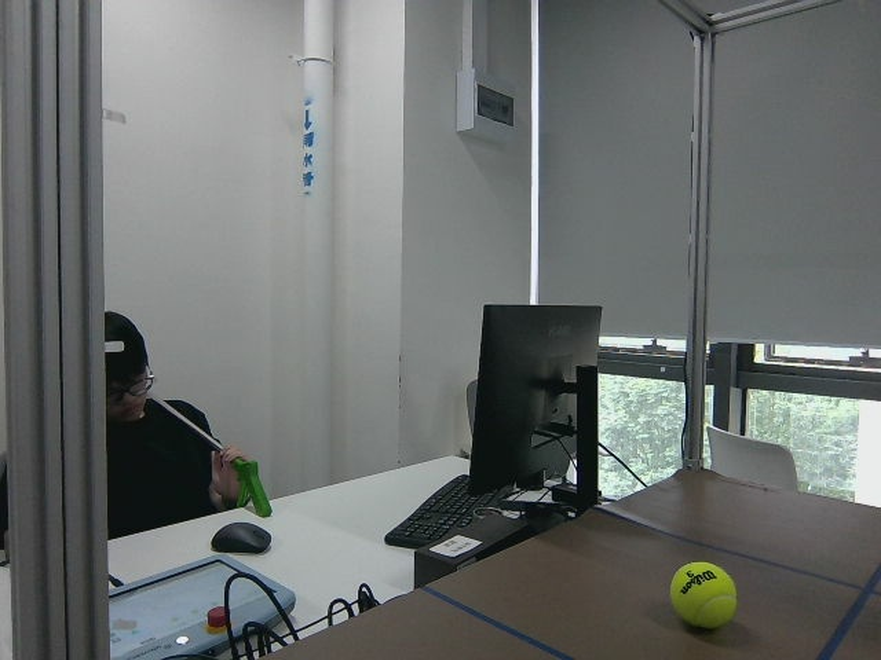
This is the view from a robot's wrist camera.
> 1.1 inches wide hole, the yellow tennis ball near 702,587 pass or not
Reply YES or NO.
NO
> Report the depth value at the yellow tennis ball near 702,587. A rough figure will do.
68 centimeters
